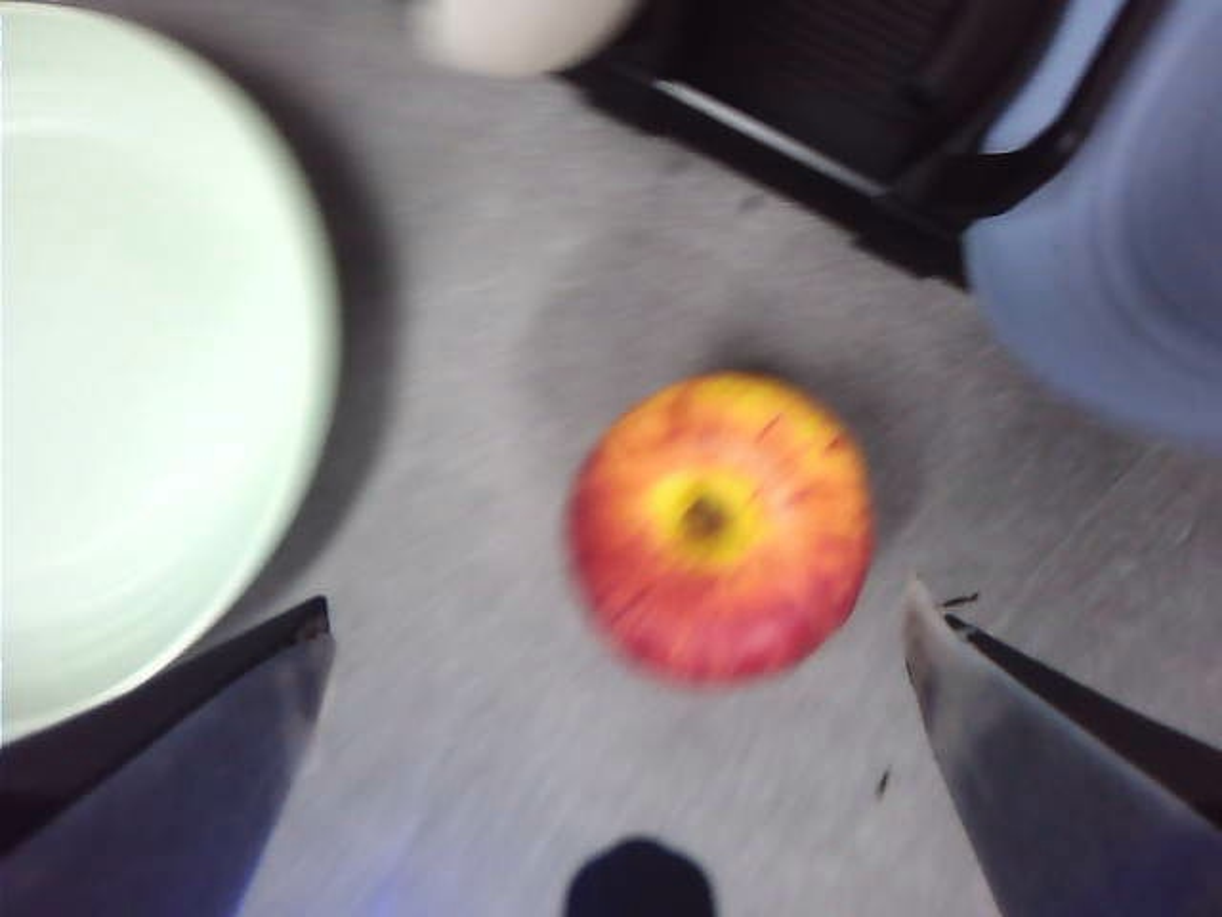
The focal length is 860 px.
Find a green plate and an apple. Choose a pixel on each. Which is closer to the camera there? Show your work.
Green plate: at (172, 329), depth ≈ 24.9 cm
Apple: at (722, 530), depth ≈ 18.4 cm
Comparison: 18.4 < 24.9
Closer: apple
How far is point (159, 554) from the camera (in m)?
0.243
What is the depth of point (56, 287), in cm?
25.3
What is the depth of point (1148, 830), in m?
0.083
